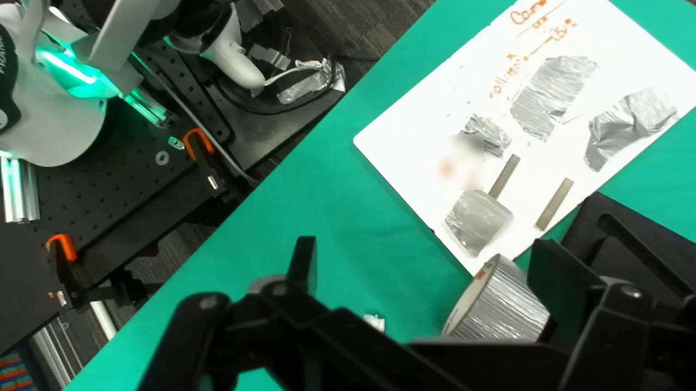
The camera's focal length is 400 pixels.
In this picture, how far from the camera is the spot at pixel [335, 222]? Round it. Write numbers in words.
forty-three centimetres
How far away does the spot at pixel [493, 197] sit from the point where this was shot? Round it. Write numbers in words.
thirty-nine centimetres
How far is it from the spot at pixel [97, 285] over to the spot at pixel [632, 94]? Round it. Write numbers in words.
sixty-seven centimetres
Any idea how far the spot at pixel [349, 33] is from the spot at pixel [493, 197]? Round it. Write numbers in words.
one hundred fifteen centimetres
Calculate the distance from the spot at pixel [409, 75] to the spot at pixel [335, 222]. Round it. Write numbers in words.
eighteen centimetres
